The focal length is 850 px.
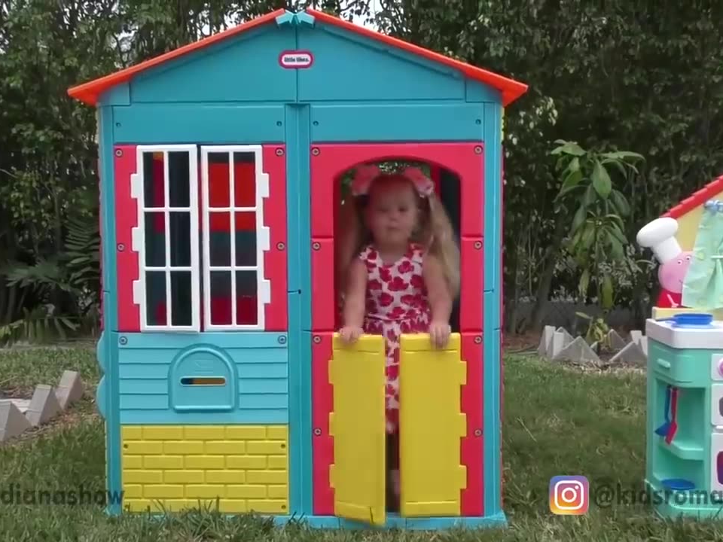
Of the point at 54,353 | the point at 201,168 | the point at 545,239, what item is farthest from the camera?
the point at 545,239

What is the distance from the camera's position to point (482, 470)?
10.7 ft

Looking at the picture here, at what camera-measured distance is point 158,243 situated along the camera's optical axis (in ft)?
10.5

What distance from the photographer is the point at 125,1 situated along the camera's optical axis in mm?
8311

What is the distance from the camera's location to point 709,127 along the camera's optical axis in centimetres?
829

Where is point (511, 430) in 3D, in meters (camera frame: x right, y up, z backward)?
(0.83, -0.88, -4.72)

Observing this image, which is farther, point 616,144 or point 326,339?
point 616,144

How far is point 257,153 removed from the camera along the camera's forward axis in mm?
3184

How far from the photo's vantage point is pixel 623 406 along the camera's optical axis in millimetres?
5243

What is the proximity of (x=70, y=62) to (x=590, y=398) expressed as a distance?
5727mm

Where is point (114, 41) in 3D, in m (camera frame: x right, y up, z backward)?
(-2.46, 2.29, -8.40)

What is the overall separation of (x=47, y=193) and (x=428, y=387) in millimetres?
6876

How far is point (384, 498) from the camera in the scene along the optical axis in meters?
3.20

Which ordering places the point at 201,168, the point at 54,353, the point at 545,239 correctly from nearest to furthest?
the point at 201,168, the point at 54,353, the point at 545,239

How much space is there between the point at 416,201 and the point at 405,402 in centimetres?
88

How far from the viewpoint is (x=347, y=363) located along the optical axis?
3211 millimetres

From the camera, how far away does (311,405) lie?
10.7 ft

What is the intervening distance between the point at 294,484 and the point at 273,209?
1061 mm

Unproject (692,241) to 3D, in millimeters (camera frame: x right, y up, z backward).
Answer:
(1369, 123, -3570)

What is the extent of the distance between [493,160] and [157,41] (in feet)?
19.4

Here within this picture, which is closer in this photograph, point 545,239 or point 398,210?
point 398,210

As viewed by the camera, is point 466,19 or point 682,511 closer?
point 682,511

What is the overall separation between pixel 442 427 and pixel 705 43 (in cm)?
611
